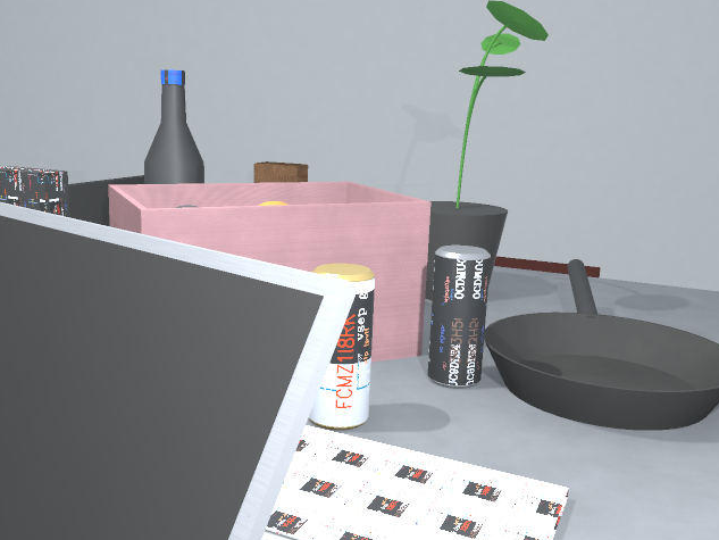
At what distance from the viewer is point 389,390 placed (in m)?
0.724

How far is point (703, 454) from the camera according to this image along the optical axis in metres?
0.619

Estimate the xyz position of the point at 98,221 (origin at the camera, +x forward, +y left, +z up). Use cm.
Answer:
(140.6, 49.5, 9.3)

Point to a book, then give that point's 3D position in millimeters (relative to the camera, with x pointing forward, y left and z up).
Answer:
(404, 498), at (508, -31, -154)

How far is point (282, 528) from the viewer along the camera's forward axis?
18.32 inches

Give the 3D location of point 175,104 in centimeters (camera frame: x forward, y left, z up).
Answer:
(93.3, 23.1, 20.8)

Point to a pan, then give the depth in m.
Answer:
(610, 364), 0.815 m

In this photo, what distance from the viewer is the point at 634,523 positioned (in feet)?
1.672

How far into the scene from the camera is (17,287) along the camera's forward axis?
17.01 inches

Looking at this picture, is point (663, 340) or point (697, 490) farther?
point (663, 340)

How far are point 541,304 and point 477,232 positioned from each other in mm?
149

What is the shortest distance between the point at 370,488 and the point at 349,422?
0.111 meters

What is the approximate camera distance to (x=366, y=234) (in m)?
0.766

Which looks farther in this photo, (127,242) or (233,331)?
(127,242)

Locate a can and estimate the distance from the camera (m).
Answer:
[458,316], 0.717 m

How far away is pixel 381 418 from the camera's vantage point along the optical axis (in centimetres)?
65.8

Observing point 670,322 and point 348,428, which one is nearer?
point 348,428

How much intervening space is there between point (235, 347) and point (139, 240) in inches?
4.03

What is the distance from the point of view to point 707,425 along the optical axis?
0.676m

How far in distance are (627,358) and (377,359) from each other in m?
0.274
